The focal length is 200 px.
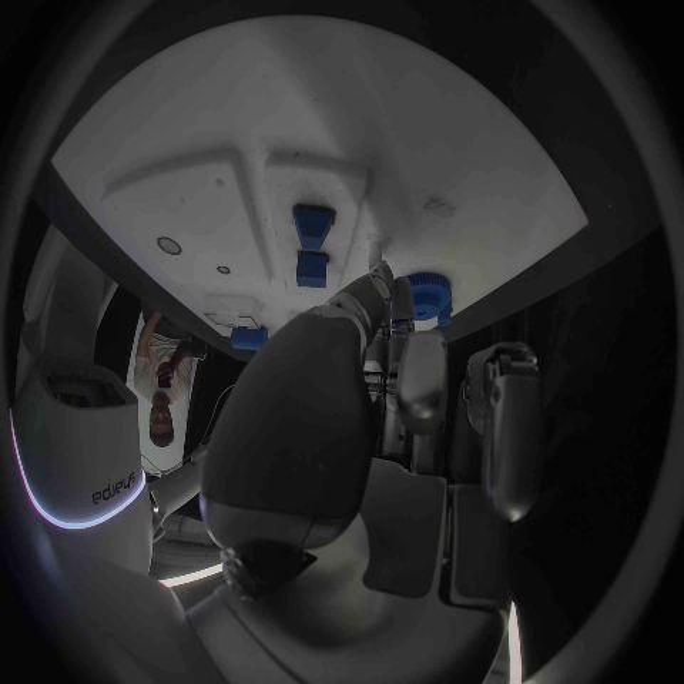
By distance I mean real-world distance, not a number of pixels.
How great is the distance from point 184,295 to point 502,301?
406 mm

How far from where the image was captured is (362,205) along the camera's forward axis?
0.10 metres

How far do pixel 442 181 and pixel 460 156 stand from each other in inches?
0.65

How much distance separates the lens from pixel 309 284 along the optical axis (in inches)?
5.29

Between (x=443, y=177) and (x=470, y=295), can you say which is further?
(x=470, y=295)

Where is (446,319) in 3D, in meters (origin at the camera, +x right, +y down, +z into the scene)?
(0.111, -0.020, 0.193)

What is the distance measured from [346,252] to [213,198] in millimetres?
92

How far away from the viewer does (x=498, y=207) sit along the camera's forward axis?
87 mm

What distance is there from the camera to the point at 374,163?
3.18 inches

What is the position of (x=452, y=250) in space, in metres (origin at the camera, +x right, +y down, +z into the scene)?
(0.083, -0.057, 0.130)

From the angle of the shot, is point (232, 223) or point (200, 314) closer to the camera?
point (232, 223)

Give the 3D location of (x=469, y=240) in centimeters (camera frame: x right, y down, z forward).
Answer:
(9.1, -6.0, 11.7)

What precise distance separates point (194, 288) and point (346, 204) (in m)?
0.20

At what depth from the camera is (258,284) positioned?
0.19 m

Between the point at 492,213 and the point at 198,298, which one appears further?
the point at 198,298

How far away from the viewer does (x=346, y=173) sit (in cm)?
8.1

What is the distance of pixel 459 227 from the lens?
0.11 meters

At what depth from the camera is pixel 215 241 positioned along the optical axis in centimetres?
11.4

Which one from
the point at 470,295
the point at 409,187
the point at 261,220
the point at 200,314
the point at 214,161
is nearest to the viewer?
the point at 214,161

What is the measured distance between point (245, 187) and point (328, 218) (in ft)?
0.16

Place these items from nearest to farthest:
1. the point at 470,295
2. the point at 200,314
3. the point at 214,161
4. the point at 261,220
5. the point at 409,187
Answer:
1. the point at 214,161
2. the point at 409,187
3. the point at 261,220
4. the point at 470,295
5. the point at 200,314

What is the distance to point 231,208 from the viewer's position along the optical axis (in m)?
0.09

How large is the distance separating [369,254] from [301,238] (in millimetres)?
56
